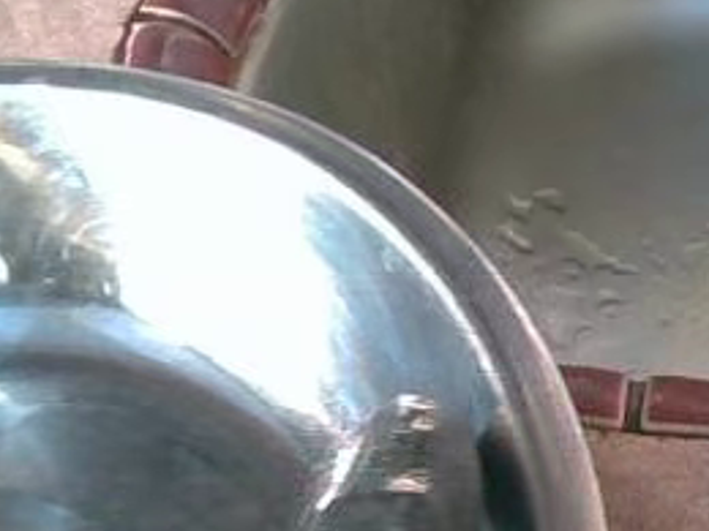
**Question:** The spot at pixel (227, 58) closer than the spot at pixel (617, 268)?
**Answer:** yep

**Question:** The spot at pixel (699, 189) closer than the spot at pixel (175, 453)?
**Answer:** nope

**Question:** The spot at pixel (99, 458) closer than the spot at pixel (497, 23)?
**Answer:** yep

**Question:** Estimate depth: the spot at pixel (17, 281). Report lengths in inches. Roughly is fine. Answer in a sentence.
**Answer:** Relative to the camera, the spot at pixel (17, 281) sits at a depth of 7 inches.

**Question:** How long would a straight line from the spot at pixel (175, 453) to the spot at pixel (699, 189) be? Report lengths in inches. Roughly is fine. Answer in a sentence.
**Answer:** Between the spot at pixel (175, 453) and the spot at pixel (699, 189), the distance is 11 inches.

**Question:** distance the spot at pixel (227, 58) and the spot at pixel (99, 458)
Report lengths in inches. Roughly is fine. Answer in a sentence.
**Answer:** The segment joining the spot at pixel (227, 58) and the spot at pixel (99, 458) has a length of 3 inches.

